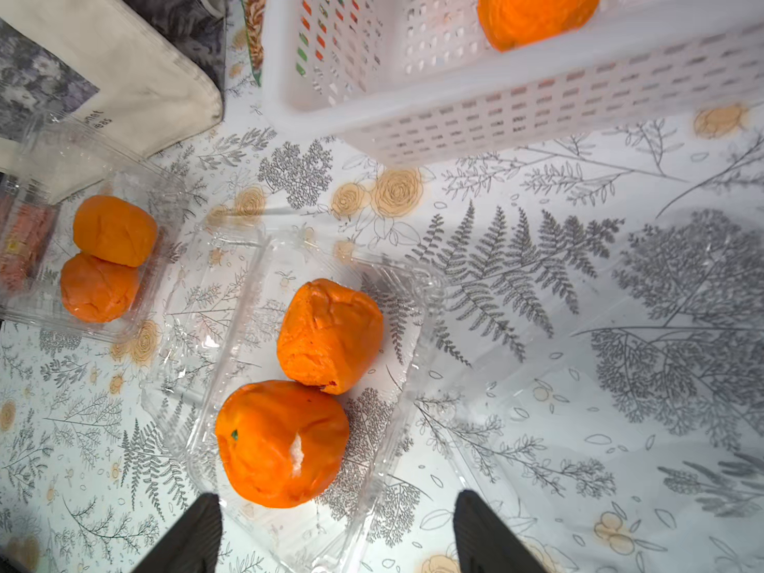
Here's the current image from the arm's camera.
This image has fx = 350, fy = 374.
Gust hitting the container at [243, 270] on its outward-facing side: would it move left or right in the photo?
right

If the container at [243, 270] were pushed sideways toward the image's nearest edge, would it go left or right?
left

